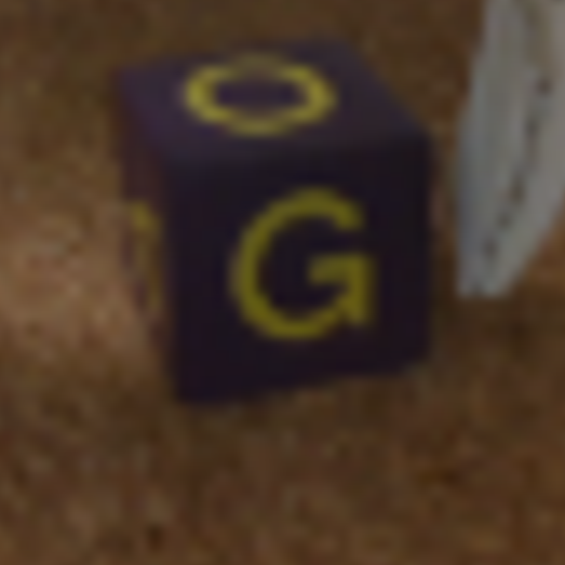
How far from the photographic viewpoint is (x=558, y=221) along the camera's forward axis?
22.5cm

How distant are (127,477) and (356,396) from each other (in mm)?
33

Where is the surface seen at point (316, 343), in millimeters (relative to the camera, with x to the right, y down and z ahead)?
(4, 8, 185)

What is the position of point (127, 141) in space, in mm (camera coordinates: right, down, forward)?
(-21, -19, 192)

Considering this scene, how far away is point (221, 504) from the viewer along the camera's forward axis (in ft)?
0.556

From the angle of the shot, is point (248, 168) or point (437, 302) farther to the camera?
point (437, 302)

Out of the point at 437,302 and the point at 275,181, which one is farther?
the point at 437,302

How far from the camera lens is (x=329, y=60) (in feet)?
0.642

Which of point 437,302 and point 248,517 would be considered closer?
point 248,517

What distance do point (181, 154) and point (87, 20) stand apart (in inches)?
5.45

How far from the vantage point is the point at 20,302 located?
0.207m

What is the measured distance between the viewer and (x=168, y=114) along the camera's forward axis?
18.1 cm

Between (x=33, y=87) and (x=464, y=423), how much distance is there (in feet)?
0.417

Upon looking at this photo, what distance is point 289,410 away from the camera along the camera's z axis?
0.185 metres

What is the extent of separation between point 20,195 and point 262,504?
0.286 ft

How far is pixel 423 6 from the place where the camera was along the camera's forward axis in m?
0.302

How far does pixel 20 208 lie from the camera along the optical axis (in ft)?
0.757

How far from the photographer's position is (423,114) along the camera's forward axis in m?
0.258

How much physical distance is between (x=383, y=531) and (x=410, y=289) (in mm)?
35

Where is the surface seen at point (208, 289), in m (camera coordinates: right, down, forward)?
(-0.009, 0.001, 0.177)

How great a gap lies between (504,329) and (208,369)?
0.044 m
